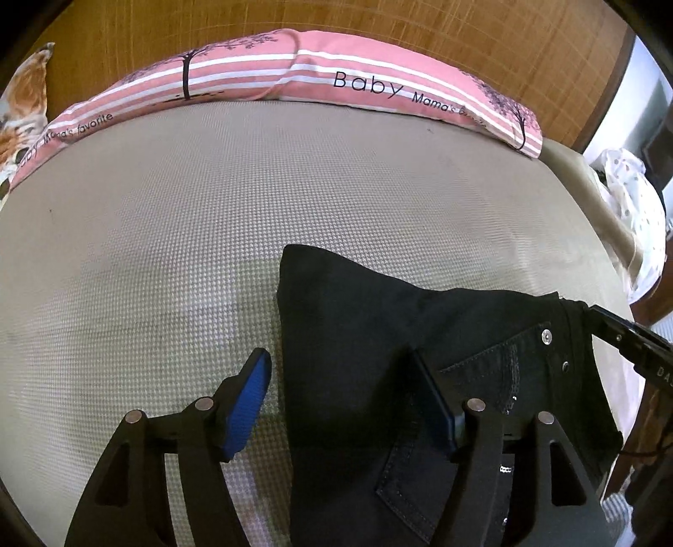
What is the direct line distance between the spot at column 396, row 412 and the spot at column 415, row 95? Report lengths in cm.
38.0 cm
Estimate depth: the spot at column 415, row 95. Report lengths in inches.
11.2 in
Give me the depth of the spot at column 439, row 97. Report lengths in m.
0.291 m
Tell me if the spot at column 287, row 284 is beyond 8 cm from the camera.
yes
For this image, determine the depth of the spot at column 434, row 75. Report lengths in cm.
27.6 cm
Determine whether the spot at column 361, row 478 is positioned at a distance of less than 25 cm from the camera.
yes
